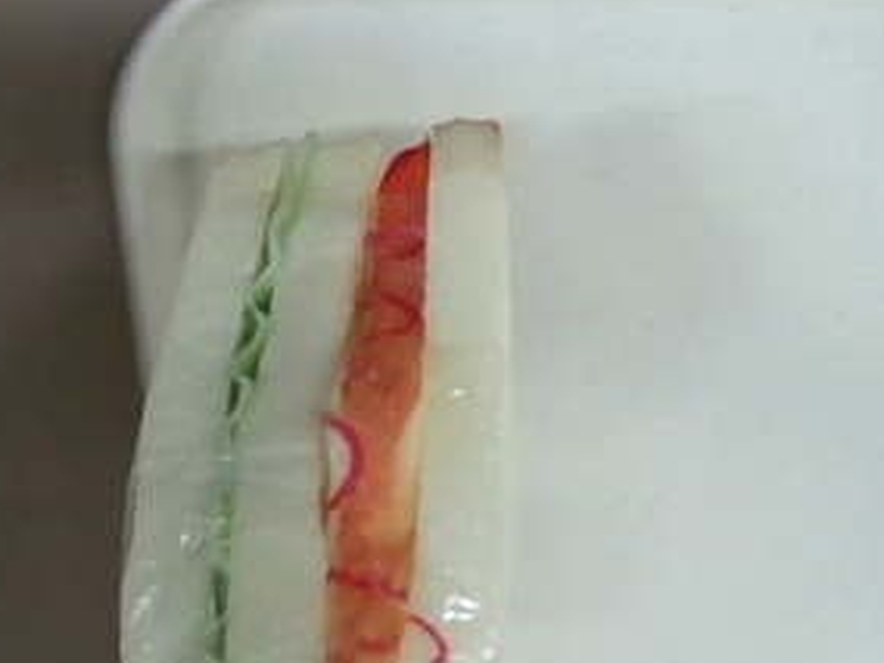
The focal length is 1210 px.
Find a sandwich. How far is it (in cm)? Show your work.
Position in the image: (322, 543)
Edges: (122, 627), (502, 627)
Span in pixels = 502 - 122 = 380 px
Actual span ~ 4.5 cm
Distance = focal length * actual span / span in pixels = 1210 * 4.5 / 380 = 14.3 cm
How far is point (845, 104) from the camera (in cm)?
24.8
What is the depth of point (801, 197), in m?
0.253
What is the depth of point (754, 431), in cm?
27.0
